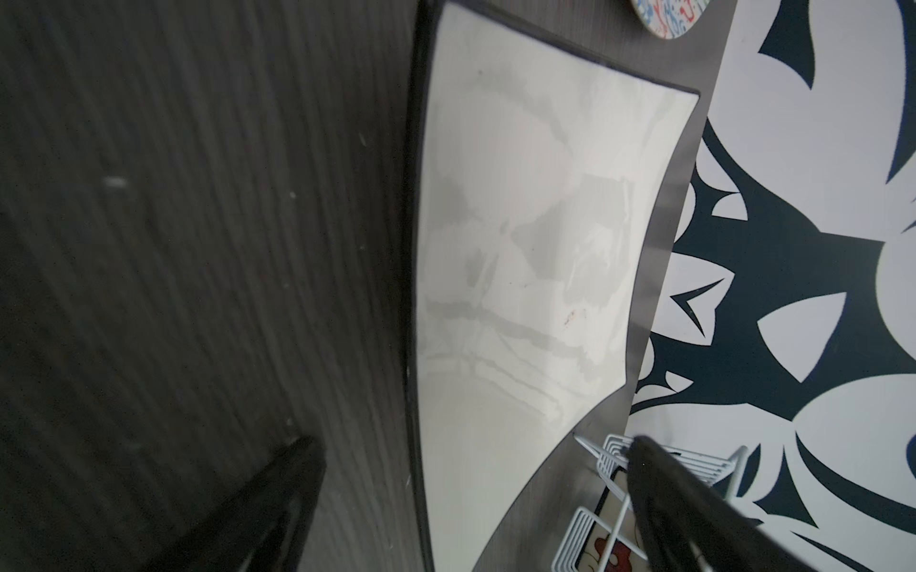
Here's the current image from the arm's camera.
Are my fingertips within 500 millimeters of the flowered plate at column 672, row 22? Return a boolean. True
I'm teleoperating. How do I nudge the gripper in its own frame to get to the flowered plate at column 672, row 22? 115 millimeters right; 125 millimeters up; 154 millimeters forward
